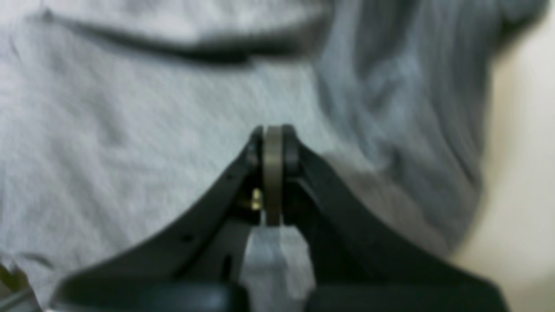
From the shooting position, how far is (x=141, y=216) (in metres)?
0.174

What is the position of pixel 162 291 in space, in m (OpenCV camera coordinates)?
(-0.019, 0.022, 0.038)

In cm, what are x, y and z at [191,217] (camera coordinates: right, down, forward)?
(-2.4, 1.7, 6.6)

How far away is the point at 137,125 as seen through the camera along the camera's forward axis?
176 mm

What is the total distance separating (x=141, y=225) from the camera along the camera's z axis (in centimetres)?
17.3

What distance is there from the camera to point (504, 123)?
137mm

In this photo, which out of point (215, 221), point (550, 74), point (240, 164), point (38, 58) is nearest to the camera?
point (215, 221)

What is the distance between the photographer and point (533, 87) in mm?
133

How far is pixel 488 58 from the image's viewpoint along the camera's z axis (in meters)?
0.137

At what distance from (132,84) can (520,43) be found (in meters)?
0.249

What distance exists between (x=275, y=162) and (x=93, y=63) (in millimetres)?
177

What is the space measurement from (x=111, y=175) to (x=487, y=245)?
10.13 inches

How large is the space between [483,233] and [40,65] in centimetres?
33.5

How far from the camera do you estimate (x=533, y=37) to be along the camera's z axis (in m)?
0.132

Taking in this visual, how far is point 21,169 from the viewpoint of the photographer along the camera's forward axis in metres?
0.188

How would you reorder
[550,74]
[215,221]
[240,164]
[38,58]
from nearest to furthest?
1. [215,221]
2. [240,164]
3. [550,74]
4. [38,58]

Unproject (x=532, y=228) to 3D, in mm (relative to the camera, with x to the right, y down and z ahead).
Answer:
(152, 43, 139)

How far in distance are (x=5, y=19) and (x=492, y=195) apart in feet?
1.223

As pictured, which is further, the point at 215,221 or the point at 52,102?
the point at 52,102

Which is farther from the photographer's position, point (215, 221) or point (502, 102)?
point (502, 102)

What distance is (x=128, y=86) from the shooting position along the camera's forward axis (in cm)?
17.4

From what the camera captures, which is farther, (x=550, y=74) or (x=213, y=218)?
(x=550, y=74)

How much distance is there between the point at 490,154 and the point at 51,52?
1.026ft
